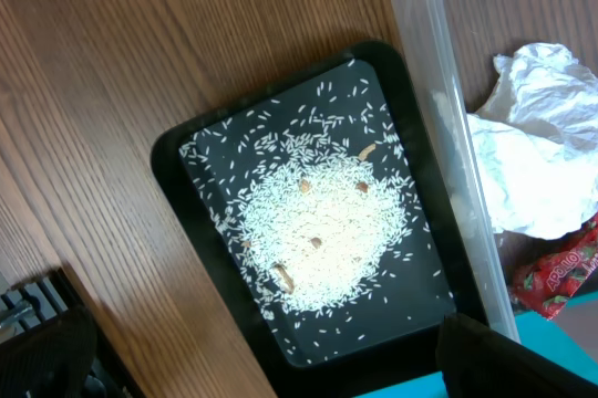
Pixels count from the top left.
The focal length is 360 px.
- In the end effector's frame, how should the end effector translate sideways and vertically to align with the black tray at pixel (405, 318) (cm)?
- 12.8 cm to the right, then 17.4 cm down
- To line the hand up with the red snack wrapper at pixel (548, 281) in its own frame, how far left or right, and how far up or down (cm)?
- 21.4 cm to the right, then 10.2 cm down
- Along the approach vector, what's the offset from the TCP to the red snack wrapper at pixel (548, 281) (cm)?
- 14.5 cm
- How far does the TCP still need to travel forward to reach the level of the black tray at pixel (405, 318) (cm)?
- 18.0 cm
